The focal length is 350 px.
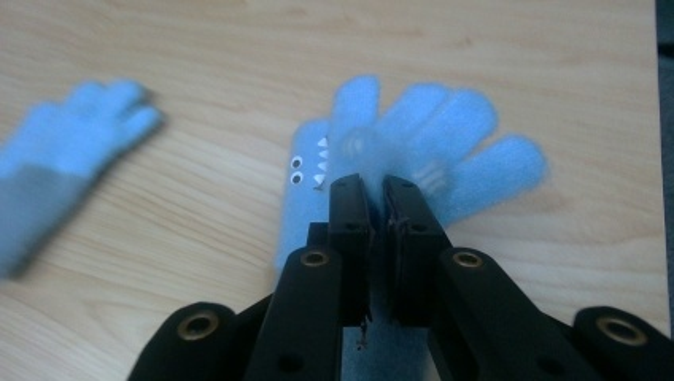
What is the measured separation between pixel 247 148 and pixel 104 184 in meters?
0.083

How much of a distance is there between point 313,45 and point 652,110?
0.663 ft

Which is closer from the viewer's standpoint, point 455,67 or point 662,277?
point 662,277

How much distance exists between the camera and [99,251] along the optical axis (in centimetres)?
17.6

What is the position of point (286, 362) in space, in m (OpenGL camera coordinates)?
(-0.007, -0.025, -0.050)

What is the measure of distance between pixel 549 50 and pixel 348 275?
217 millimetres

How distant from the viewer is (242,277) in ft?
0.540

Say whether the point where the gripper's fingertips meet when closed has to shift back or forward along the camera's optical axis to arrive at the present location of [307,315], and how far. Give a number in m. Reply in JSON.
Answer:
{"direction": "back", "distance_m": 0.055}

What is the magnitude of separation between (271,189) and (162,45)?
0.148 meters

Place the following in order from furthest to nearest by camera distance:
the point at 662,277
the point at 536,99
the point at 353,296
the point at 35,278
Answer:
the point at 536,99, the point at 35,278, the point at 662,277, the point at 353,296

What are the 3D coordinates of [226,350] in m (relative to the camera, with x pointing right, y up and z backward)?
(-0.017, -0.025, -0.054)

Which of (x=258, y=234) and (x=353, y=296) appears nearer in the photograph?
(x=353, y=296)

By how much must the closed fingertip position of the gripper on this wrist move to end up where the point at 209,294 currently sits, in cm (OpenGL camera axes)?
(-6.9, -4.3, -5.0)

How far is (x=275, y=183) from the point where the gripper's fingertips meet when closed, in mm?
85

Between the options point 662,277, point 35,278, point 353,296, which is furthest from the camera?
point 35,278

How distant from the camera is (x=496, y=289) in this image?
0.063 metres

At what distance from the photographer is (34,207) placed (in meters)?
0.175

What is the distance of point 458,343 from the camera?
0.208 ft

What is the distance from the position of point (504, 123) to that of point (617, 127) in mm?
59

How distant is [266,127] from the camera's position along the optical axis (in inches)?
8.02

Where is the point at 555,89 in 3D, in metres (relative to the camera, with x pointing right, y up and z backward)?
(0.128, 0.059, -0.201)

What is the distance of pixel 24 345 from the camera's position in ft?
0.519

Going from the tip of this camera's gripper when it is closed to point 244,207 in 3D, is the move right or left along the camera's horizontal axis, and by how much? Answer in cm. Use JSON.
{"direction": "left", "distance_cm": 5.7}

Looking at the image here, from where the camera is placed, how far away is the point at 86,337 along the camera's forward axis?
6.20 inches

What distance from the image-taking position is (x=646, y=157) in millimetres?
177

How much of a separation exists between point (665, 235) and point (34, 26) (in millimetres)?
426

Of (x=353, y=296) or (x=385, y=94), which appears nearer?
(x=353, y=296)
